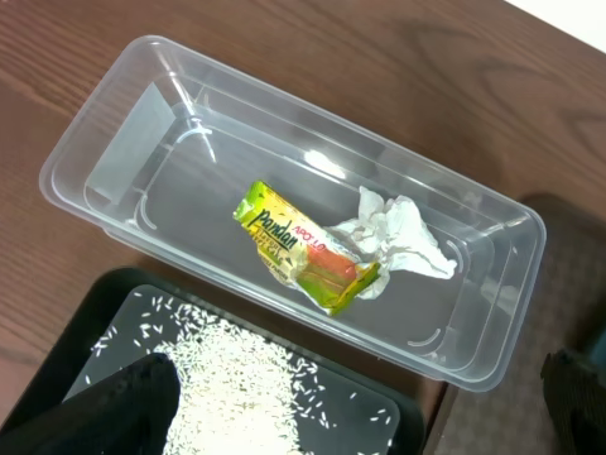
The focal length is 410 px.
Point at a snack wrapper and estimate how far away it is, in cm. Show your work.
Location: (311, 263)
Edge pixels: (279, 281), (318, 226)
Size in the image = √((318 − 279)² + (281 − 226)²) = 67 px
Physical size ≈ 5.5 cm
Distance = focal length × physical size ÷ size in the image = 410 × 5.5 ÷ 67 = 33.7 cm
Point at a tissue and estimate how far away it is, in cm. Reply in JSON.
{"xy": [393, 240], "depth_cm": 34.0}
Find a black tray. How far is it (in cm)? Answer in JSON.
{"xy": [58, 379], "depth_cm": 30.1}
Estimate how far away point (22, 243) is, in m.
0.338
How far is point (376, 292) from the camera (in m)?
0.329
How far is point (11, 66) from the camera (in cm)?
37.5
